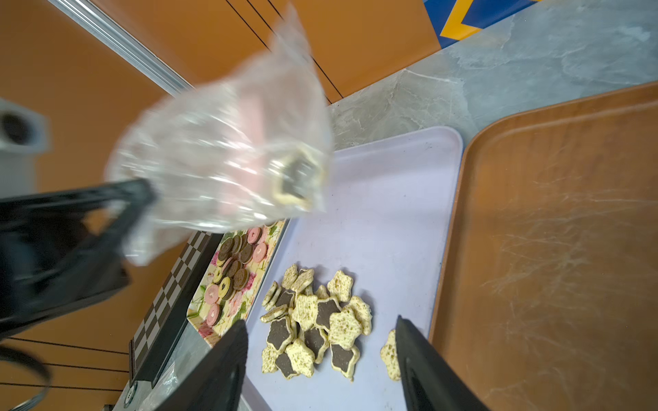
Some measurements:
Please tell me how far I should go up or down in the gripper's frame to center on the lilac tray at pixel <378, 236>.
Down by 0.049 metres

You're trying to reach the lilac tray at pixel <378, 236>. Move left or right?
right

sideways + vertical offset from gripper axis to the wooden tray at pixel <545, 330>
Right by 0.125 metres and down by 0.031 metres

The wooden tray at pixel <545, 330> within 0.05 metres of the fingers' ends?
No

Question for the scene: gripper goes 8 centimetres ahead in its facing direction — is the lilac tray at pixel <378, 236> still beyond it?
Yes

